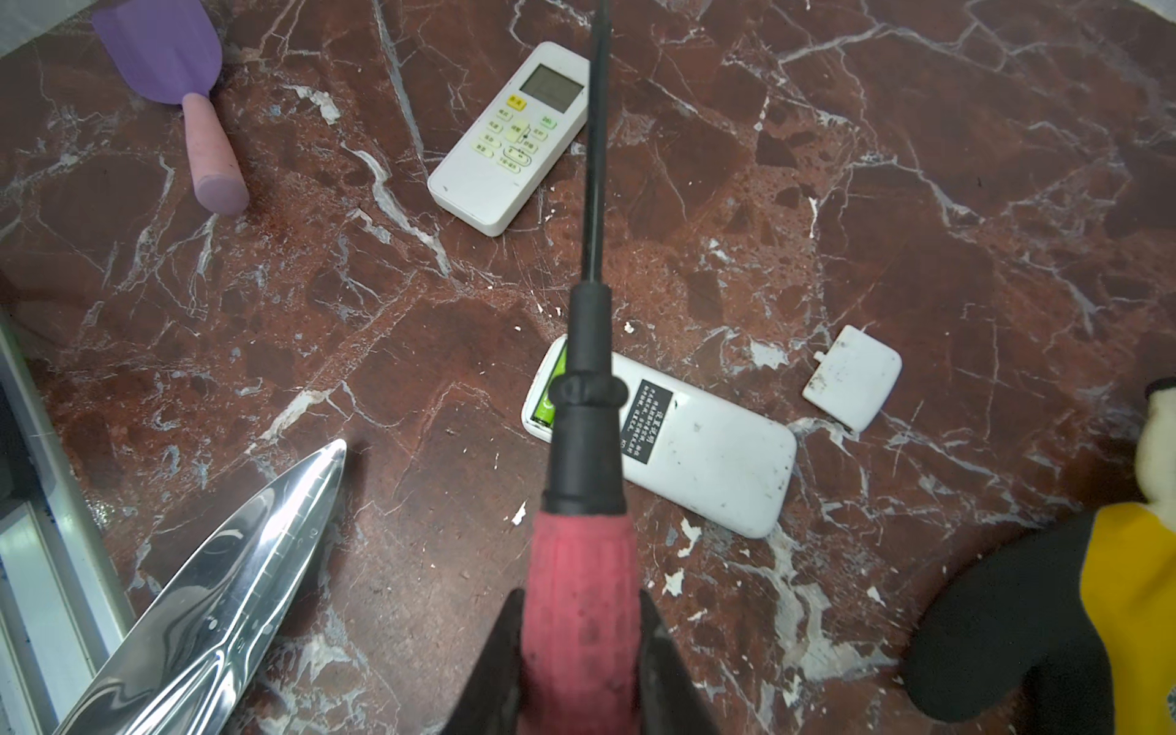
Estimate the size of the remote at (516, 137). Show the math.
Real size ~ 13.3 cm
Edge pixels: (457, 216), (578, 55)
Size in the image = sqrt((578 - 457)**2 + (216 - 55)**2) = 201 px
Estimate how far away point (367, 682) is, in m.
0.199
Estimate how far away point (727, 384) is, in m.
0.229
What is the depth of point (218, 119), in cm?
29.8
